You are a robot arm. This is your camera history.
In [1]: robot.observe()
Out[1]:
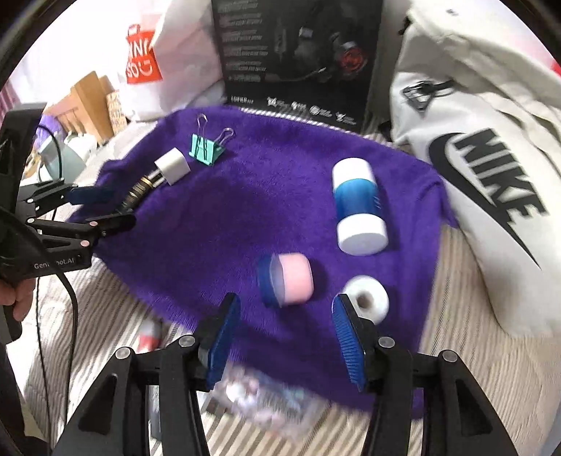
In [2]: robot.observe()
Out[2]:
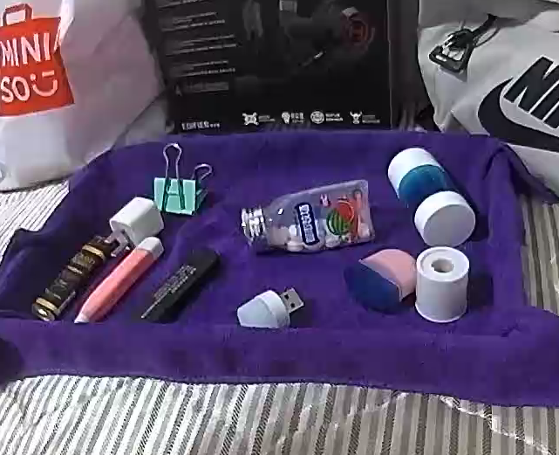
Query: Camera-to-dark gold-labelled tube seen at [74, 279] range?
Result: 36.3 centimeters
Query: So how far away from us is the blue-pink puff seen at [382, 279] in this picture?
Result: 29.0 centimeters
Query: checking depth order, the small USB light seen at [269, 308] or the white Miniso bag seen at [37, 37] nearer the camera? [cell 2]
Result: the small USB light
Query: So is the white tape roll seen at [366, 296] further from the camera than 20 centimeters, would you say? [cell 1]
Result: no
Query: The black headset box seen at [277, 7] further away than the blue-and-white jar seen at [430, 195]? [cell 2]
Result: yes
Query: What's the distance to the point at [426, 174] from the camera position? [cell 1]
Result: 16.8 centimeters
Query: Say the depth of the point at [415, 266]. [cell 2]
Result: 29.5 centimeters
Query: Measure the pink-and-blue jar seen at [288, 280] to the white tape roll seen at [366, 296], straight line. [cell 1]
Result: 5.1 centimeters
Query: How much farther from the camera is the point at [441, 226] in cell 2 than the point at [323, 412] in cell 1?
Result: 20.7 centimeters
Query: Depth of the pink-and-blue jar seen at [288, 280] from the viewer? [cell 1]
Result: 14.1 centimeters
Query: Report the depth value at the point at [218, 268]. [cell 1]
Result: 16.9 centimeters
